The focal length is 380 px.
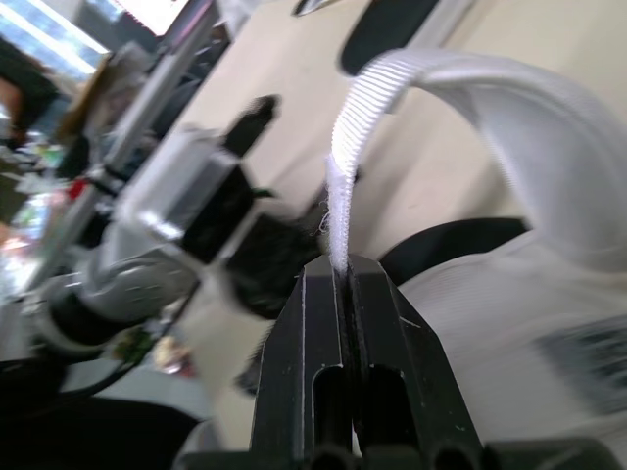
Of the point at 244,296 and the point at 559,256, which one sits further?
the point at 244,296

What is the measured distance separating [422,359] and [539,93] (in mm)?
67

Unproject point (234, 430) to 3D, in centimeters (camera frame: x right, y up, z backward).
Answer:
(-5.0, -11.9, -23.7)

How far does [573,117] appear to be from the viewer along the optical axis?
88mm

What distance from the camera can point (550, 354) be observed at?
12.9cm

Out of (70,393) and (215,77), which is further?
(215,77)

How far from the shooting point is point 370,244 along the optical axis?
0.223 metres

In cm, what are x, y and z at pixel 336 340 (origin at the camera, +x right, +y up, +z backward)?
(0.4, -1.7, -6.5)

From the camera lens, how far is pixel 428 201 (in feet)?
0.680

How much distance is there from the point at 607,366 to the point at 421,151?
0.478ft

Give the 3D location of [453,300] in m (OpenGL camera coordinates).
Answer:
(0.057, -0.025, -0.157)

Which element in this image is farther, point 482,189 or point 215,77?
point 215,77

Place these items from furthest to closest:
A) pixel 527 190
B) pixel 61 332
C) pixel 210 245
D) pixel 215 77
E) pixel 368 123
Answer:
1. pixel 215 77
2. pixel 61 332
3. pixel 210 245
4. pixel 527 190
5. pixel 368 123

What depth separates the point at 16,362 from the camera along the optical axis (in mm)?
268

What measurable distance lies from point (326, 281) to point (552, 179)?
0.074 m

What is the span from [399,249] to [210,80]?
1.856 ft

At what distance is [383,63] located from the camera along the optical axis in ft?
0.259

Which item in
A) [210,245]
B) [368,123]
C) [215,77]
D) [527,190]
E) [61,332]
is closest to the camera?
[368,123]

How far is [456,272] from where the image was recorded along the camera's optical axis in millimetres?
165

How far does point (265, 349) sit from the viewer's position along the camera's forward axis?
0.068 metres

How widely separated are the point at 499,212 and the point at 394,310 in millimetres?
128

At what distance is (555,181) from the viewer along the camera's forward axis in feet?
0.347

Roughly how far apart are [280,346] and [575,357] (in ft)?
0.359
